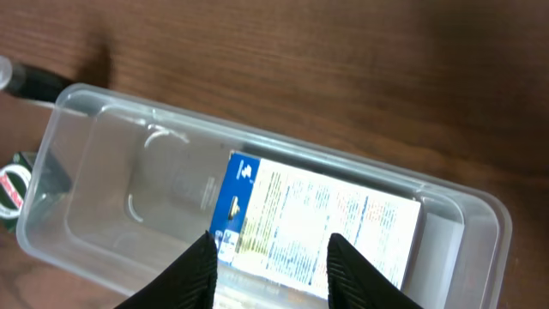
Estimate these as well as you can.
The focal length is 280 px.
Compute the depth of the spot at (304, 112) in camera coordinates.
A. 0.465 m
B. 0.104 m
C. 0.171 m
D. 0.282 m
D.
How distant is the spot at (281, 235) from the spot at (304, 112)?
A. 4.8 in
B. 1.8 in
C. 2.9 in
A.
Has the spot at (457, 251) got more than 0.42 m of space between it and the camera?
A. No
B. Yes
A.
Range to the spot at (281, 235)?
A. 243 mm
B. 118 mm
A.
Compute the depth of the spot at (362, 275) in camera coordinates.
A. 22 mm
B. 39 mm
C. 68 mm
C.
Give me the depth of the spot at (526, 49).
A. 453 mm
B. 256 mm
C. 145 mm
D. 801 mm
B.
